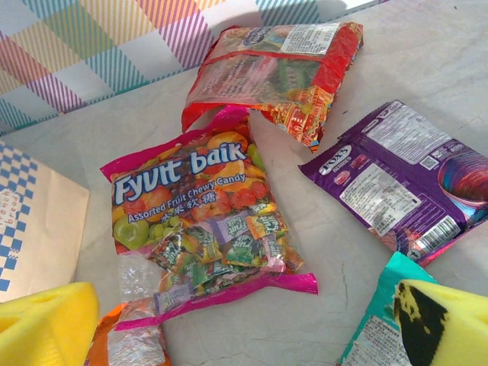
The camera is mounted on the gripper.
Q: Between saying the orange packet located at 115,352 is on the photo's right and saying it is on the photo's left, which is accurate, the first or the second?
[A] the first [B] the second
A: [B]
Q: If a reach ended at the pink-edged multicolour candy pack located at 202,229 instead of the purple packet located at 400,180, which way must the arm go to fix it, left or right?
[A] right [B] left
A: [A]
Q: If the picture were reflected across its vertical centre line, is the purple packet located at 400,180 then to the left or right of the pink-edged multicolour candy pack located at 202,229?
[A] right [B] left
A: [B]
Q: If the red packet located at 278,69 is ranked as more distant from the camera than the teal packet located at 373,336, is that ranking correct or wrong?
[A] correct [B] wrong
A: [A]
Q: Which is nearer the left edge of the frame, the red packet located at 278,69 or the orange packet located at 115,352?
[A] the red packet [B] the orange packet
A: [B]
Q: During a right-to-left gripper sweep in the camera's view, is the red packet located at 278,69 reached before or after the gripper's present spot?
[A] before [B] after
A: [A]
